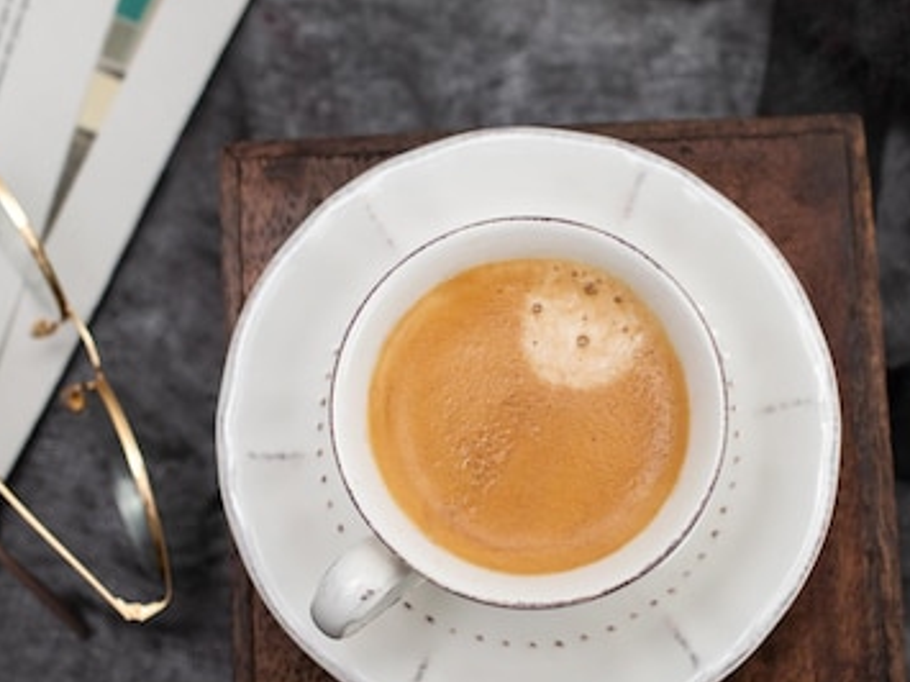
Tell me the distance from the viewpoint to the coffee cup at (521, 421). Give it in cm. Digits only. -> 54.1
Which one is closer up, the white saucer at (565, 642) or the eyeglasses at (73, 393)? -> white saucer
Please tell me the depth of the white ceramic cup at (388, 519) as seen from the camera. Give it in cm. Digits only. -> 52.9
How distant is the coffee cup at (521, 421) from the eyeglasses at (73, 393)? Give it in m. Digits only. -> 0.168
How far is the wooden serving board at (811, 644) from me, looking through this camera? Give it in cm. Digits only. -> 59.1
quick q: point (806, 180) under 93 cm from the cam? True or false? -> true
